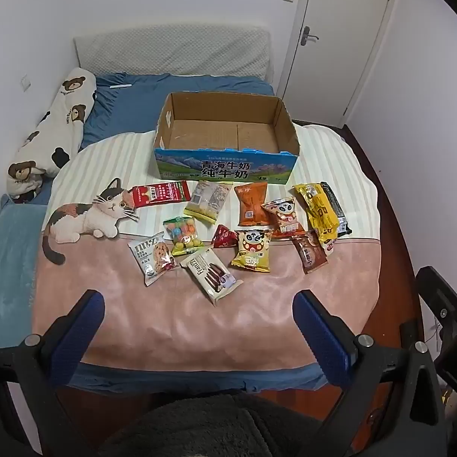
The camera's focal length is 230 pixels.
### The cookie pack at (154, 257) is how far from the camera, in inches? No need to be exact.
20 inches.

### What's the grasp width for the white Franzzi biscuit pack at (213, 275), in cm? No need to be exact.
7 centimetres.

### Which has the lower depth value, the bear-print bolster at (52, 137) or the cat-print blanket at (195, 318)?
The cat-print blanket.

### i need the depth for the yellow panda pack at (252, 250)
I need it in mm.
532 millimetres.

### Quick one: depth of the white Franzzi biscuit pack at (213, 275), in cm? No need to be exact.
51 centimetres.

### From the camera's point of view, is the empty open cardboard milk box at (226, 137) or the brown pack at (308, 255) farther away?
The empty open cardboard milk box.

